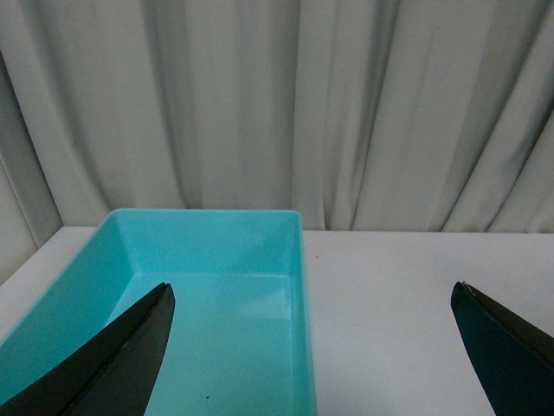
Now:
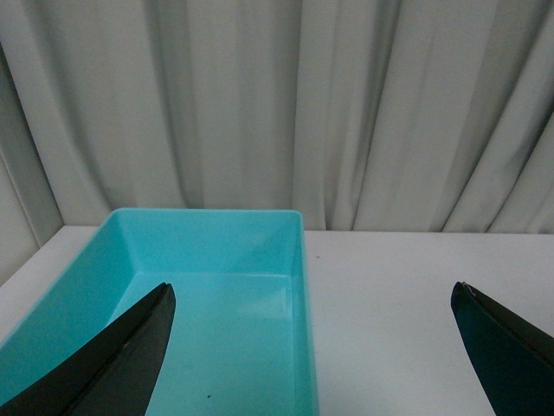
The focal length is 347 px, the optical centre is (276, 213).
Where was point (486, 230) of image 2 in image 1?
[486, 230]
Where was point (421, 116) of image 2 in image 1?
[419, 115]
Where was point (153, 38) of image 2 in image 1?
[151, 38]
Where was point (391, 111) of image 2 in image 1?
[390, 110]
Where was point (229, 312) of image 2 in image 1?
[228, 312]
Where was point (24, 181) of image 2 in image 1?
[23, 182]
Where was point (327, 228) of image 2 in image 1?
[326, 228]
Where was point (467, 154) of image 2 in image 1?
[467, 154]
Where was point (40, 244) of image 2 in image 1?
[38, 245]
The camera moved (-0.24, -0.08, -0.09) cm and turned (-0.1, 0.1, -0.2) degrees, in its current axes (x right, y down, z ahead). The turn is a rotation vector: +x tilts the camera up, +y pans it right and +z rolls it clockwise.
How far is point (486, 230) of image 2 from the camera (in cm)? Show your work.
Same point in image 1: (486, 230)
Lens distortion: small
With the camera's turn undone = (486, 230) rotated by (0.1, -0.1, 0.2) degrees = (485, 230)
Parallax in x = 485 − 486 = -1 px, too small to triangulate
Depth ≈ 59.3 cm
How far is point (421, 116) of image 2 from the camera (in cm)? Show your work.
Same point in image 1: (419, 115)
Lens distortion: small
With the camera's turn undone = (419, 115) rotated by (0.1, -0.1, 0.2) degrees = (419, 115)
Parallax in x = 419 − 421 = -2 px, too small to triangulate
Depth ≈ 46.3 cm
